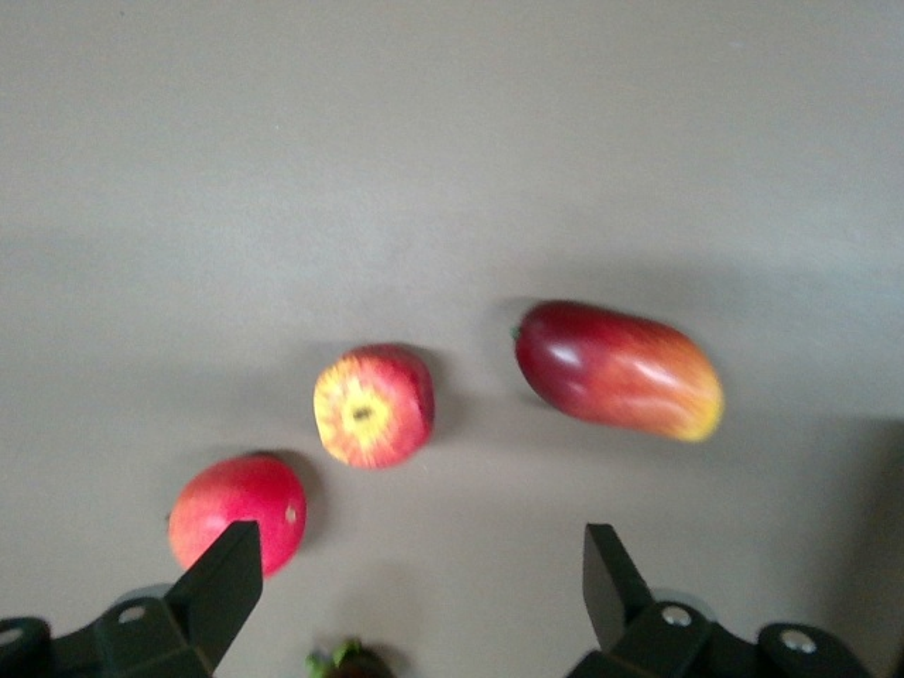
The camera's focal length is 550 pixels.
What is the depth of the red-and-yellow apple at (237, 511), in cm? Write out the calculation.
Actual span ≈ 7.6 cm
Edge pixels: (174, 505), (306, 519)
Apparent span = sqrt((306 - 174)^2 + (519 - 505)^2) = 133 px
Depth = focal length * actual span / apparent span = 550 * 7.6 / 133 = 31.4 cm
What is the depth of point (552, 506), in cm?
35.5
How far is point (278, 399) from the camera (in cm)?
36.2
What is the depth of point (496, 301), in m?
0.339
